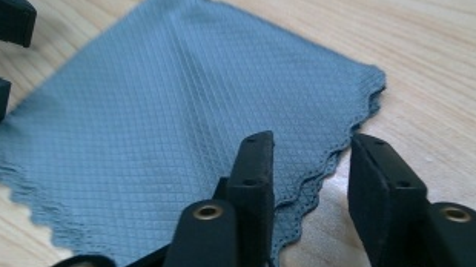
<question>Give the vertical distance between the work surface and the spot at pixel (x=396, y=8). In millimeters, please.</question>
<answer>0 millimetres</answer>
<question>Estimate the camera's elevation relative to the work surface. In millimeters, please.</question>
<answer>112 millimetres</answer>
